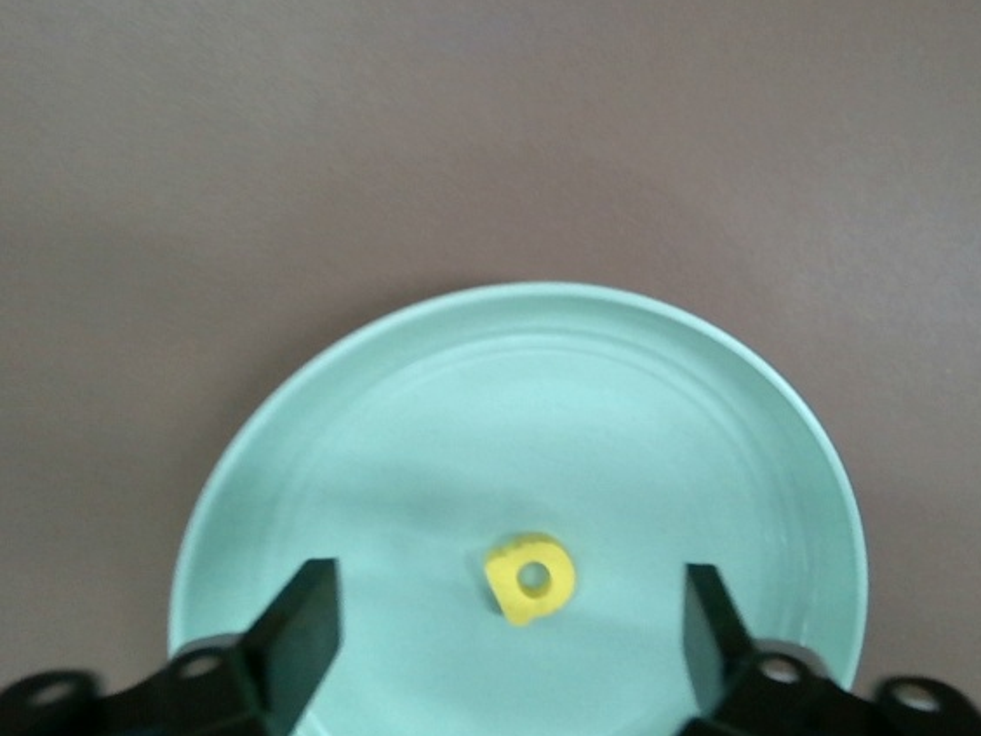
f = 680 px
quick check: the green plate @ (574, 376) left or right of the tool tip right
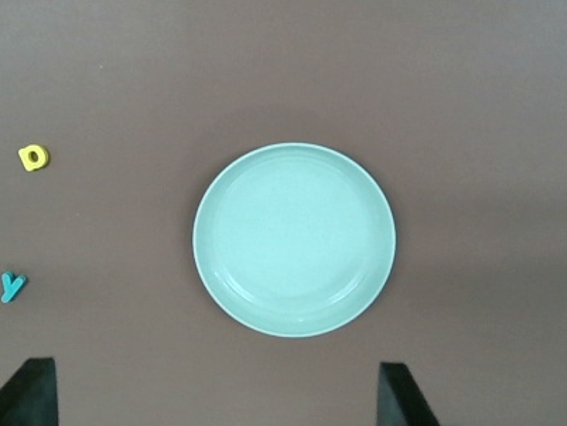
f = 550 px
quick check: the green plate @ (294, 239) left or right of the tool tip right
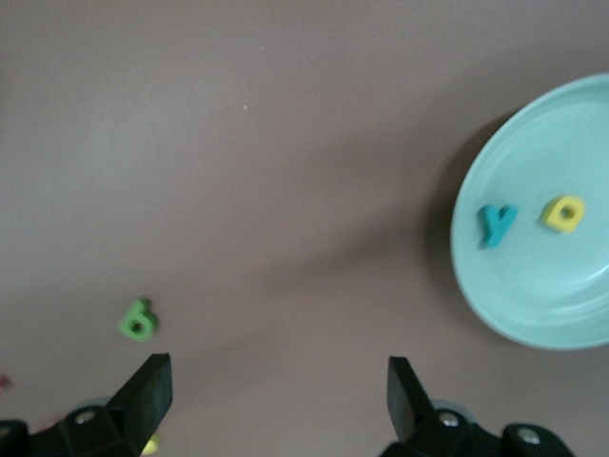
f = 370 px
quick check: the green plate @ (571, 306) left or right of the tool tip right
